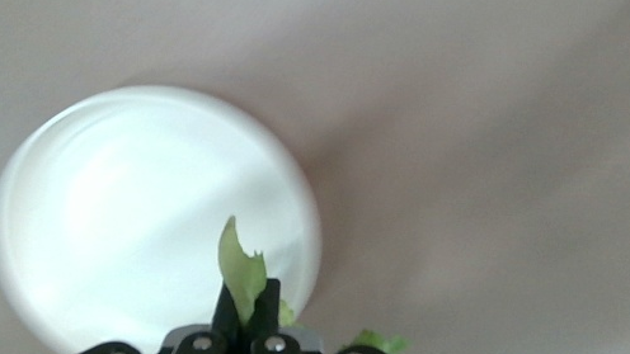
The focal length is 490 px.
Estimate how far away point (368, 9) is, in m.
0.291
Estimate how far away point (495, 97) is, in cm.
30.0
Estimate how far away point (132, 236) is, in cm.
32.5
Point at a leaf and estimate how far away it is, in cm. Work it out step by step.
Position in the image: (241, 272)
Edges: (223, 275), (264, 262)
Apparent span = sqrt((264 - 223)^2 + (275 - 262)^2) = 43 px
Actual span: about 1.4 cm
Depth = focal length * actual span / apparent span = 490 * 1.4 / 43 = 16.0 cm
